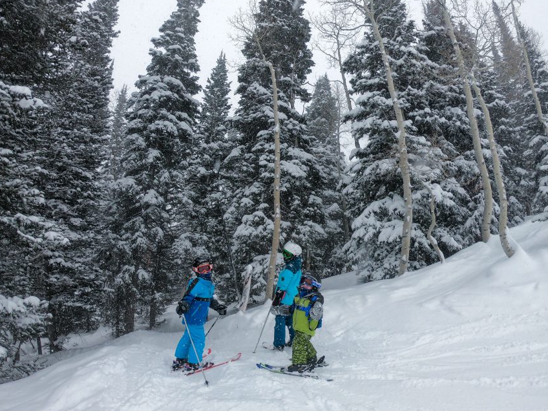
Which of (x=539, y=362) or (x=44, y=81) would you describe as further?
(x=44, y=81)

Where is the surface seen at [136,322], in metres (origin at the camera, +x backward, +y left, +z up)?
(-26.79, 11.31, -9.72)

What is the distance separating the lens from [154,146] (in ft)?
58.0

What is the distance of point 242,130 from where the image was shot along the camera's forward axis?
17239 mm

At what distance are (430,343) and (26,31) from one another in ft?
34.3

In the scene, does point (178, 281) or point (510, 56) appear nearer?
point (510, 56)

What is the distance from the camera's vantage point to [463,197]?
50.7 feet

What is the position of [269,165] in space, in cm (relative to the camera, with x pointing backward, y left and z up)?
(-1537, 18, 184)

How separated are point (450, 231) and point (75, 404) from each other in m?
15.8

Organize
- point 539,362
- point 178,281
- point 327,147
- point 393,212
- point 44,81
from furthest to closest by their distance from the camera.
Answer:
point 327,147, point 178,281, point 393,212, point 44,81, point 539,362

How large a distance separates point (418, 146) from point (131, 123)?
14196 millimetres

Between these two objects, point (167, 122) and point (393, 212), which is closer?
point (393, 212)

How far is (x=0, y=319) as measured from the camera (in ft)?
23.3

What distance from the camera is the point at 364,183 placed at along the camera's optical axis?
14849 mm

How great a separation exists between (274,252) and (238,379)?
7.94 m

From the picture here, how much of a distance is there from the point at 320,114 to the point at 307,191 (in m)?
13.0

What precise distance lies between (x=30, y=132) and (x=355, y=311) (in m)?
9.24

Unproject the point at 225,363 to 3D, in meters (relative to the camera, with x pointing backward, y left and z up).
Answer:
(-5.88, 0.88, -2.91)

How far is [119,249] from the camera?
1686 centimetres

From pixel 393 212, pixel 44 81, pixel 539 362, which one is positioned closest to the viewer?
pixel 539 362

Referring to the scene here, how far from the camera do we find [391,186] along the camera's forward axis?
14.8 m

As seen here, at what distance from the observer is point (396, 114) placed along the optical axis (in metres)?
12.3

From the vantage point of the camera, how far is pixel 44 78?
818 cm
